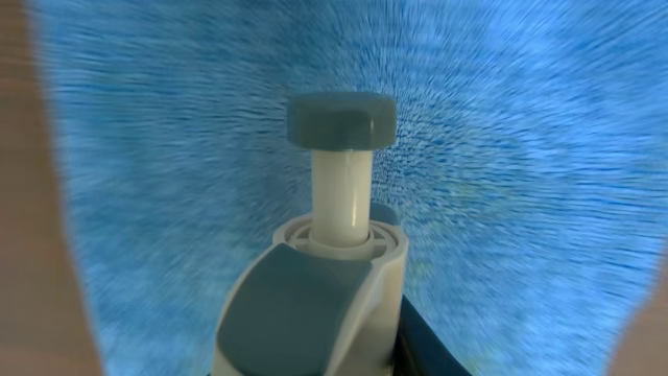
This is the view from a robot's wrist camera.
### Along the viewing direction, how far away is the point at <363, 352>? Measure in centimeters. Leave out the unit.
6.7

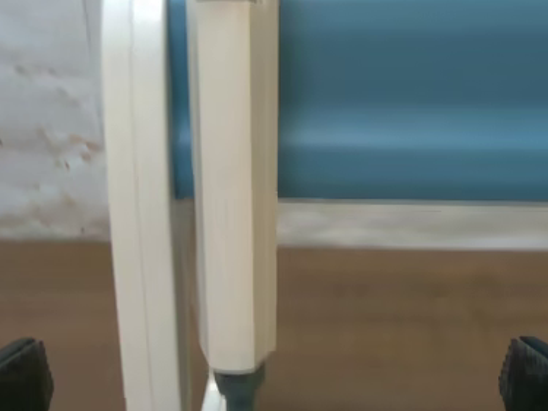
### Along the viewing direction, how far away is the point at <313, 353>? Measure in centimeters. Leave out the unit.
37.5

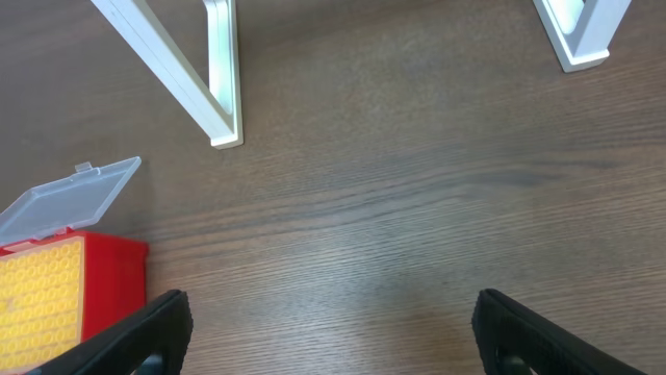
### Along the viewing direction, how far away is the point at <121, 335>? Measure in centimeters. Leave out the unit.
7.0

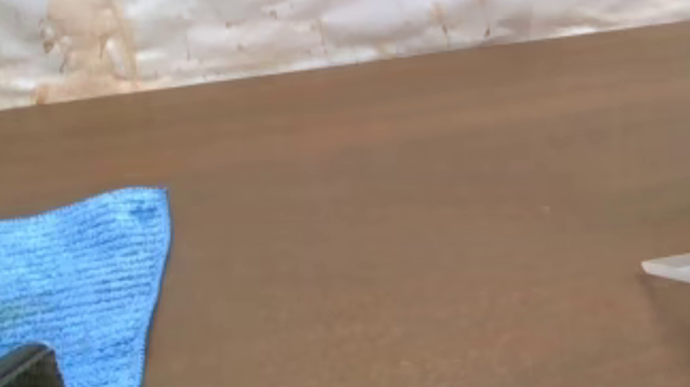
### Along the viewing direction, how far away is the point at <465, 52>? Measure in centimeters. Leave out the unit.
61.6

